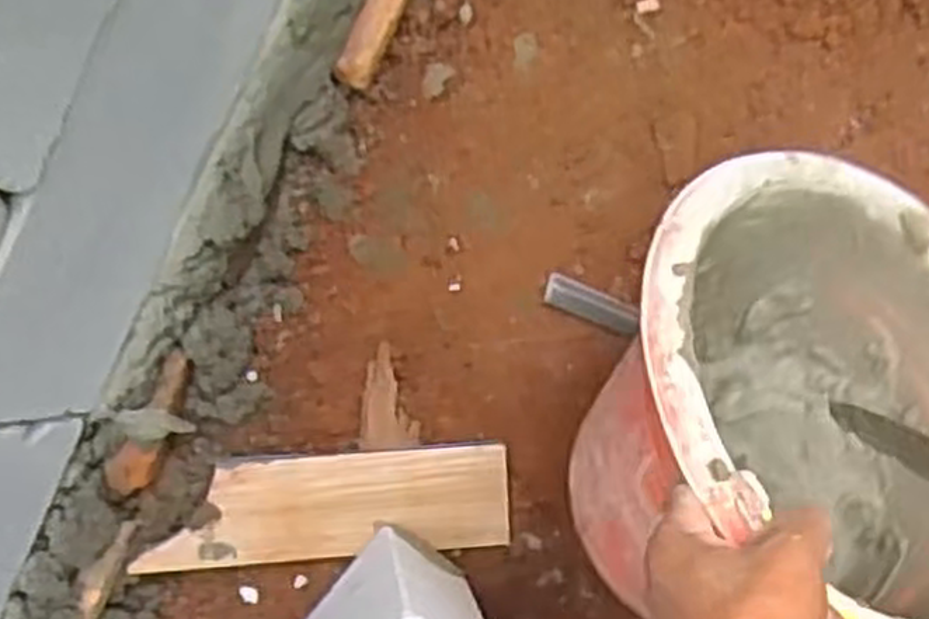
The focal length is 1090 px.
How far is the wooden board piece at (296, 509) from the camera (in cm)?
77.6
